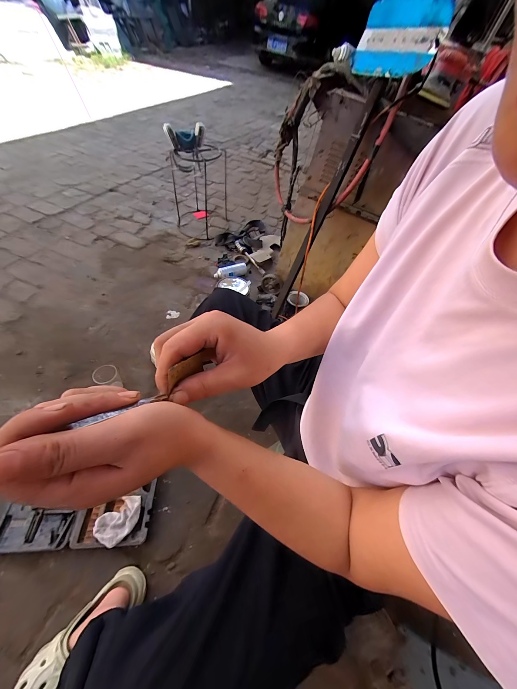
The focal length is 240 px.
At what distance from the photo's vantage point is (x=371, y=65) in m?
0.653

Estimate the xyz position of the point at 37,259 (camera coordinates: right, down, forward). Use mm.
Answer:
(-1142, -439, 1263)

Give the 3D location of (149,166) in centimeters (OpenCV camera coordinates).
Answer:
(-93.9, -153.1, 210.8)

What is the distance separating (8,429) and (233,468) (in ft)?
0.471

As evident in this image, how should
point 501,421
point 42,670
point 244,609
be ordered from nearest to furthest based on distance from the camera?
point 501,421 → point 244,609 → point 42,670

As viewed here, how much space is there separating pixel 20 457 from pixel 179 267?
1.413 m

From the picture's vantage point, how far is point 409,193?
23.9cm

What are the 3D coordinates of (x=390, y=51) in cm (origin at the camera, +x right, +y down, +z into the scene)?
(33.8, -74.9, 62.6)

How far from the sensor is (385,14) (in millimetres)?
625

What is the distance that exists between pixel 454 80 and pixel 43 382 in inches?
63.29

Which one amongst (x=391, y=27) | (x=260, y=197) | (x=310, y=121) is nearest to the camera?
(x=391, y=27)

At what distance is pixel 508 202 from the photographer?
0.151m

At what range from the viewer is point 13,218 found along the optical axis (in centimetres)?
142.7

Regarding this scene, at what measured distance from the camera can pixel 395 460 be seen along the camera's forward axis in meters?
0.176

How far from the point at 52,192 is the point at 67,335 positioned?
1.274m

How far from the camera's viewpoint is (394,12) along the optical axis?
61.2cm

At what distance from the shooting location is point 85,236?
4.689 feet

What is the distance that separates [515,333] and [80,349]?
4.146 feet

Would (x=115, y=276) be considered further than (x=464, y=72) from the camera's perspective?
Yes

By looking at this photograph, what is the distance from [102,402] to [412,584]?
0.264 metres

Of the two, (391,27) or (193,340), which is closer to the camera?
(193,340)

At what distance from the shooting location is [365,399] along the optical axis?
23.9cm
